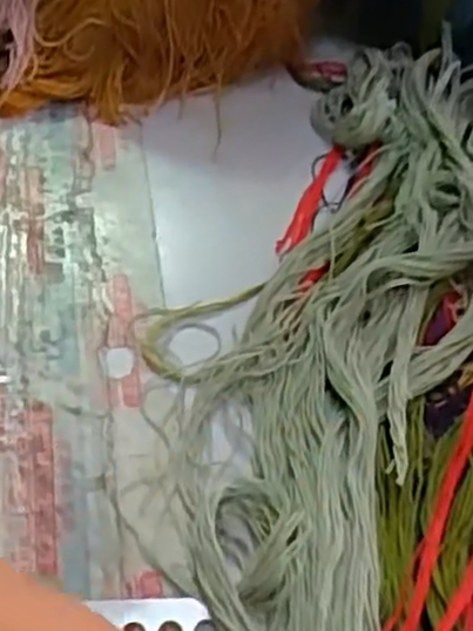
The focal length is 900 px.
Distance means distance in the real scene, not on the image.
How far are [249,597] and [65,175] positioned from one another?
26.0 cm

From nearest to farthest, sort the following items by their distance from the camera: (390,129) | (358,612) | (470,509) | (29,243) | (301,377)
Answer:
(358,612) → (470,509) → (301,377) → (29,243) → (390,129)

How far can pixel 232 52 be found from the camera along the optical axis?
526mm

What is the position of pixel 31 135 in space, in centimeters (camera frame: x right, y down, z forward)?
(-11.5, -10.0, 50.4)

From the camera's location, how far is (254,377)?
39.8cm

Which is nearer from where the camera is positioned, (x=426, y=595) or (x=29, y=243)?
(x=426, y=595)

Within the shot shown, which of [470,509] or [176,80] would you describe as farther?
[176,80]

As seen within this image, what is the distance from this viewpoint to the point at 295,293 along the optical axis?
0.423 meters

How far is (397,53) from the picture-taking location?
536 mm

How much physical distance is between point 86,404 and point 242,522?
3.43 inches

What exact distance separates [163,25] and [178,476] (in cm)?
27.0

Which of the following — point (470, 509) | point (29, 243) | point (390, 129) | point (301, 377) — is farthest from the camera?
point (390, 129)

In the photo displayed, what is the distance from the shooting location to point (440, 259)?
429 mm

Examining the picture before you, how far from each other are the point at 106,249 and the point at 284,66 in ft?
0.628

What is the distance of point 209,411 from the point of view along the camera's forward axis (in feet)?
1.280

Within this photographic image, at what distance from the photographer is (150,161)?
501 mm

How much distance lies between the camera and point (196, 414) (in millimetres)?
389

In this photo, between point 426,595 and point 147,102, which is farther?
point 147,102

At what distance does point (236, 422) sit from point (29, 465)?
0.089 metres

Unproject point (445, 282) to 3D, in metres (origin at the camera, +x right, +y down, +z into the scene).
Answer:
(0.098, -0.015, 0.427)

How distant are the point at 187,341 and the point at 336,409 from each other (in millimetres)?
81

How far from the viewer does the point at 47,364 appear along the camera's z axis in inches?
15.85

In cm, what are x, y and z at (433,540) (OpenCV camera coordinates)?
(7.5, 8.6, 34.0)
